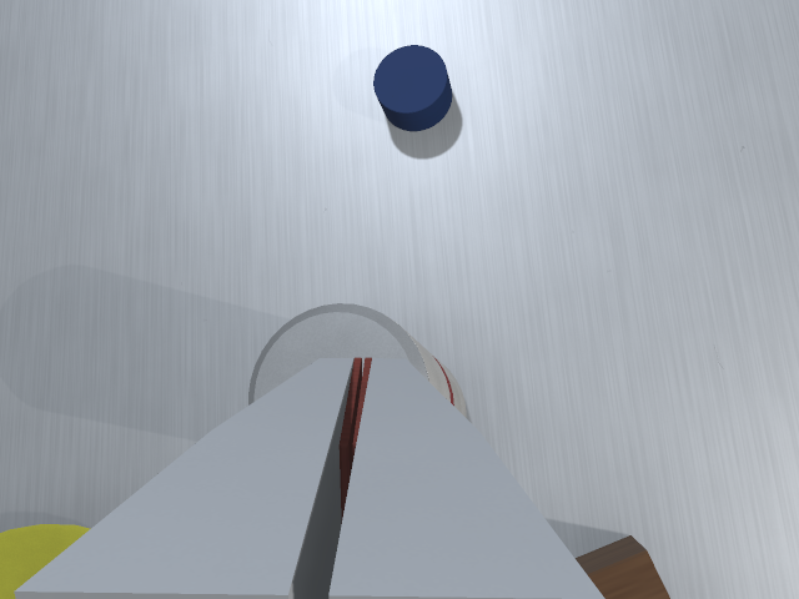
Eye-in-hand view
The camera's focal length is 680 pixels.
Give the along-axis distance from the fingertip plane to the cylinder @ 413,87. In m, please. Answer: 0.241 meters
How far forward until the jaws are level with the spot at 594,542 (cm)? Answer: 11.8 centimeters
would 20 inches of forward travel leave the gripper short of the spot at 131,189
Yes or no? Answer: no
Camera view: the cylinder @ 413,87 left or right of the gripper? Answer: right
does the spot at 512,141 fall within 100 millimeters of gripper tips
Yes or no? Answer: no
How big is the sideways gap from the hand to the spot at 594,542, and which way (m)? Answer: right 0.098 meters
